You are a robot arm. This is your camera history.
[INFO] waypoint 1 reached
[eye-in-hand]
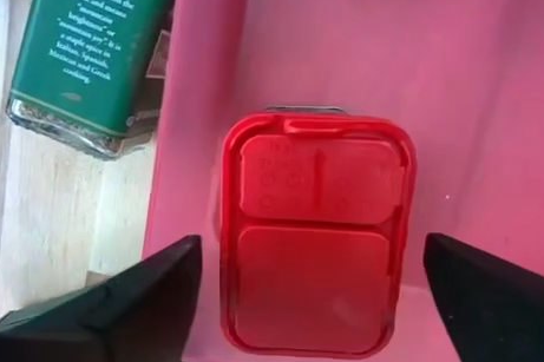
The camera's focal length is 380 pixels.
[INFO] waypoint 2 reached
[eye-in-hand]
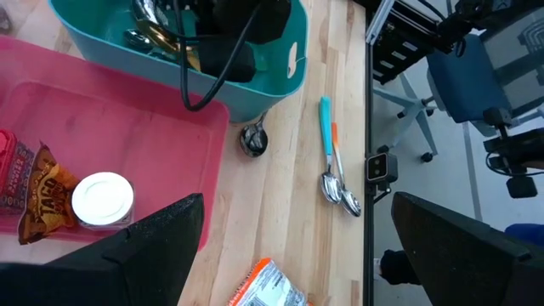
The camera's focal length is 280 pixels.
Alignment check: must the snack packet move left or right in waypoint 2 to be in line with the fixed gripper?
right
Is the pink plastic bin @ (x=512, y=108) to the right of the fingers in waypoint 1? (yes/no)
yes
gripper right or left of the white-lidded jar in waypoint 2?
right
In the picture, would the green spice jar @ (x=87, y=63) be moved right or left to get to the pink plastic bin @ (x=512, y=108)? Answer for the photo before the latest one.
right
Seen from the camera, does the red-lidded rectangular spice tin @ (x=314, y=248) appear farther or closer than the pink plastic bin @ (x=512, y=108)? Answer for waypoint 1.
closer
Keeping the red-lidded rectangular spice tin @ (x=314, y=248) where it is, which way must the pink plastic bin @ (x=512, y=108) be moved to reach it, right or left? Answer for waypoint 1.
left
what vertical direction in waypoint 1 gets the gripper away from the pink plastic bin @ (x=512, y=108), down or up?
down
